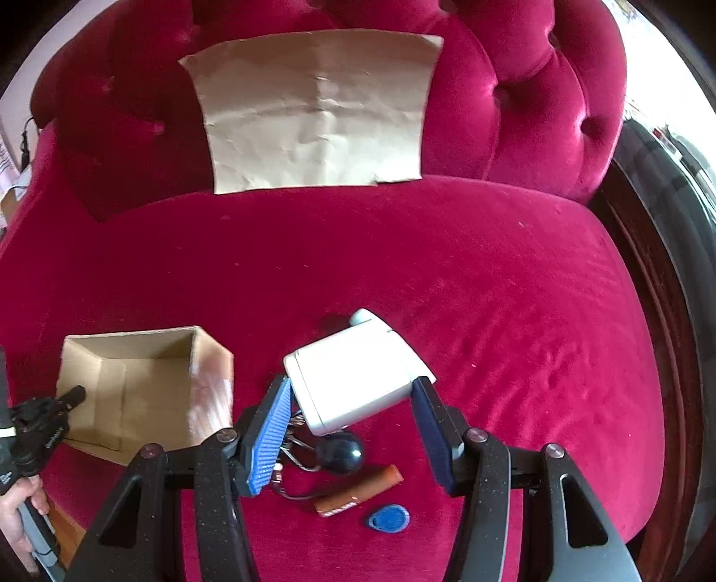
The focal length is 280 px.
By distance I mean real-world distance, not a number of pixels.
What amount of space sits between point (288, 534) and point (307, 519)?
2.5cm

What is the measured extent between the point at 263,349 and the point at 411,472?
175 millimetres

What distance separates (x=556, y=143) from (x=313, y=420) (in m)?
0.510

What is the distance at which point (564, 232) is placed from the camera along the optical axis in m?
0.316

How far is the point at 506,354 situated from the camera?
0.244 m

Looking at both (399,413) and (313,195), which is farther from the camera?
(313,195)

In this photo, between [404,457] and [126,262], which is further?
[126,262]

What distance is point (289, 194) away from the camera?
13.64 inches

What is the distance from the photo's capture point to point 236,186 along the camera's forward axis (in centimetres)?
35.6

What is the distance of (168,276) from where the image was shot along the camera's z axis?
0.960 feet

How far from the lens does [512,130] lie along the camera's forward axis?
0.990 ft

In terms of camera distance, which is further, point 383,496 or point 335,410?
point 383,496

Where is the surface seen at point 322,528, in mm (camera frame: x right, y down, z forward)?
(-28, 185, 182)

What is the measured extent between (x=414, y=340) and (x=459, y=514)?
0.563 ft

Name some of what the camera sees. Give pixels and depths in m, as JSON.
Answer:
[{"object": "blue key fob", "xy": [389, 518], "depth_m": 0.183}, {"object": "white rectangular case", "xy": [354, 381], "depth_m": 0.117}, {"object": "brown tube", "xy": [358, 490], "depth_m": 0.188}]

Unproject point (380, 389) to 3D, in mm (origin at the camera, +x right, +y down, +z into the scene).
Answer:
(11, 32, 113)

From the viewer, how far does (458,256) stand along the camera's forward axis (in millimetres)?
292

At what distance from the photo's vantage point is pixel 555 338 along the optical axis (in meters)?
0.248
